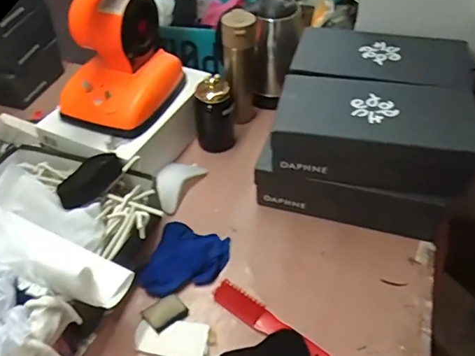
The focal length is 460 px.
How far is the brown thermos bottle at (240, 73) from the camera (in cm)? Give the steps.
Endpoints: (239, 8), (239, 124)
True size ~ 23.9 cm
Apparent size = 124 - 8 = 116 px
Depth = focal length * true size / apparent size = 460 * 23.9 / 116 = 94.8 cm
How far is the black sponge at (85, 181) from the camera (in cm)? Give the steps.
Endpoints: (62, 206), (117, 156)
True size ~ 11.7 cm
Apparent size = sqrt((117 - 62)**2 + (206 - 156)**2) = 74 px
Depth = focal length * true size / apparent size = 460 * 11.7 / 74 = 72.7 cm
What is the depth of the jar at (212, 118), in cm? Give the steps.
Endpoints: (212, 75), (218, 153)
True size ~ 15.8 cm
Apparent size = sqrt((218 - 212)**2 + (153 - 75)**2) = 78 px
Depth = focal length * true size / apparent size = 460 * 15.8 / 78 = 93.2 cm
